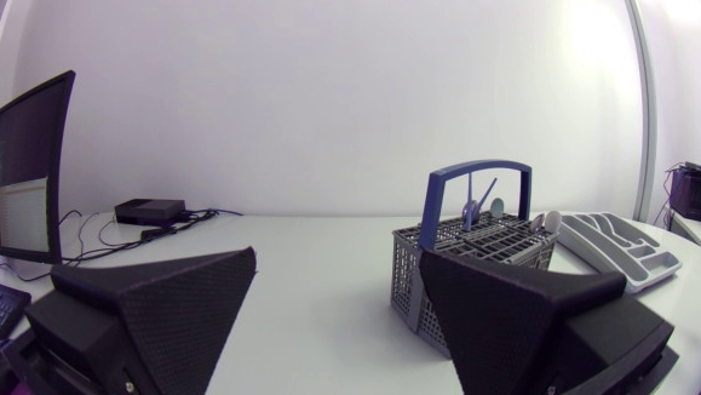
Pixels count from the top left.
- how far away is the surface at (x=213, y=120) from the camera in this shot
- Roughly 0.747 m.
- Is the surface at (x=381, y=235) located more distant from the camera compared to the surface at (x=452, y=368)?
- Yes.
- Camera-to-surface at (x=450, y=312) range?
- Roughly 0.079 m.
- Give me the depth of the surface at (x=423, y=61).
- Roughly 0.712 m.
